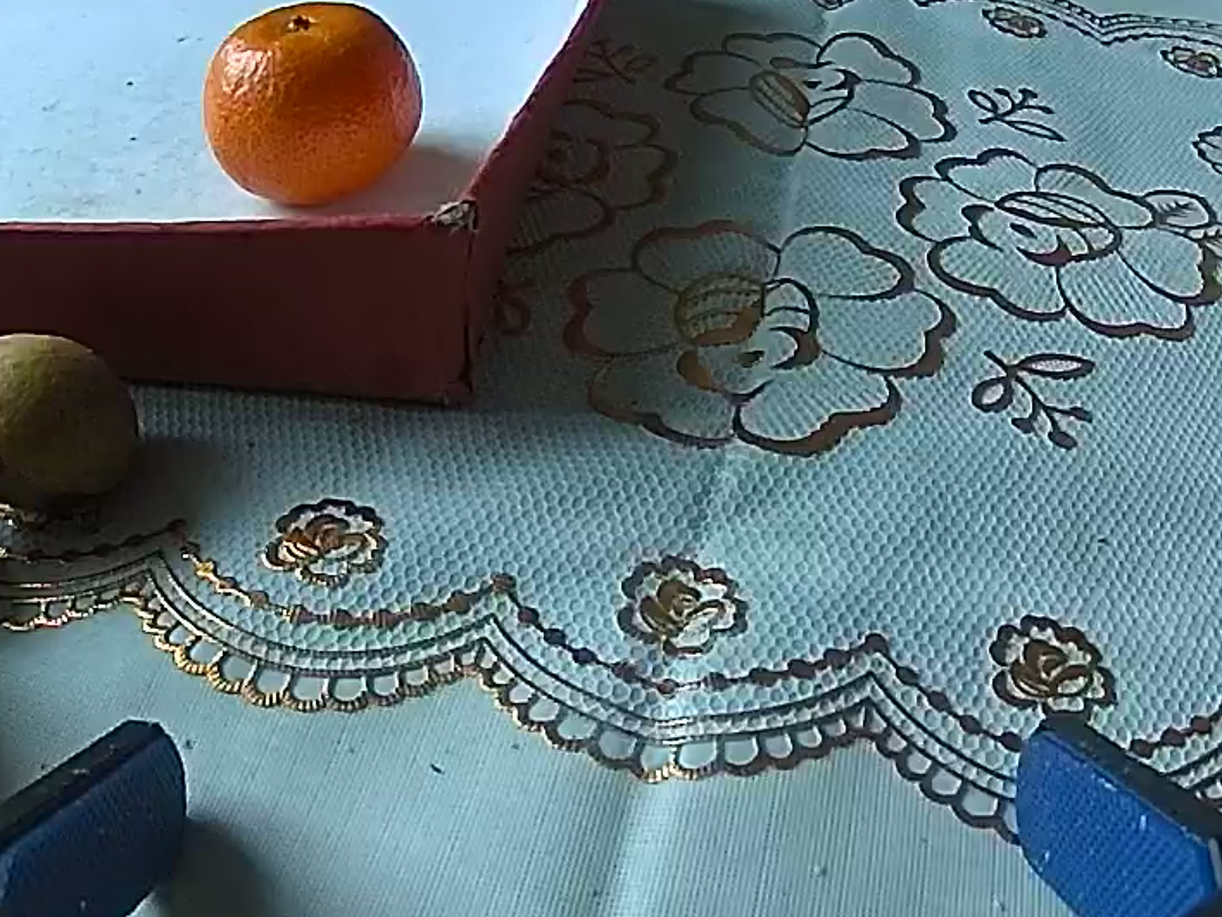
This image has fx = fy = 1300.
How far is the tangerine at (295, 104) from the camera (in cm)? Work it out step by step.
True size ≈ 4.2 cm
Endpoints: (204, 104), (420, 104)
Apparent size = 420 - 204 = 216 px
Distance = focal length · true size / apparent size = 1300 · 4.2 / 216 = 25.3 cm
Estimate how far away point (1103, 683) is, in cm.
16.6
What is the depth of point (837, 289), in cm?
23.3
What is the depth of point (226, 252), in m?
0.188
